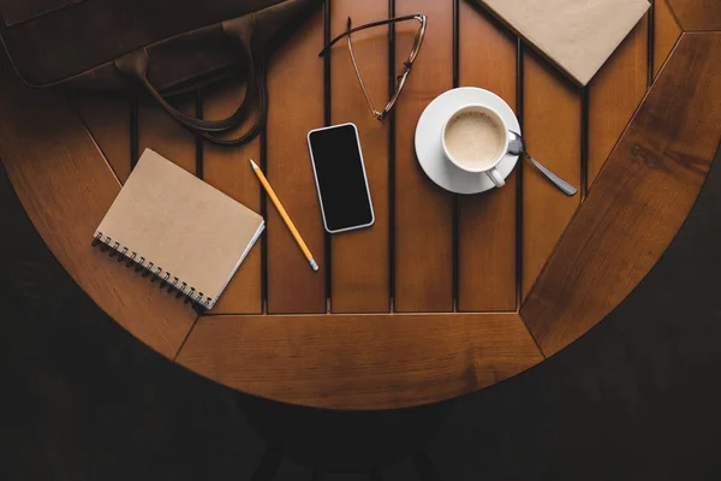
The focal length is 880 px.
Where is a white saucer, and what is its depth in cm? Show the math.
Pixel: (434, 140)
Endpoints: (447, 189), (470, 87)
Size in pixels = √((470 − 447)² + (189 − 87)²) = 105 px
Physical size ≈ 14.0 cm
Depth = focal length × physical size ÷ size in pixels = 880 × 14.0 ÷ 105 = 117.3 cm
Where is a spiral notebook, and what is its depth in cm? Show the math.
Pixel: (178, 230)
Endpoints: (117, 197), (239, 265)
Size in pixels = √((239 − 117)² + (265 − 197)²) = 140 px
Physical size ≈ 18.6 cm
Depth = focal length × physical size ÷ size in pixels = 880 × 18.6 ÷ 140 = 116.9 cm
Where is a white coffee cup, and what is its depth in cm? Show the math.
Pixel: (477, 146)
Endpoints: (459, 108), (501, 186)
Size in pixels = √((501 − 459)² + (186 − 108)²) = 89 px
Physical size ≈ 11.7 cm
Depth = focal length × physical size ÷ size in pixels = 880 × 11.7 ÷ 89 = 115.7 cm
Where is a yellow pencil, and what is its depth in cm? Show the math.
Pixel: (284, 214)
Endpoints: (250, 159), (317, 269)
Size in pixels = √((317 − 250)² + (269 − 159)²) = 129 px
Physical size ≈ 17.3 cm
Depth = focal length × physical size ÷ size in pixels = 880 × 17.3 ÷ 129 = 118.0 cm
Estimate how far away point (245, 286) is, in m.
1.185
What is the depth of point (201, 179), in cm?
118.4
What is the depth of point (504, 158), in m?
1.174
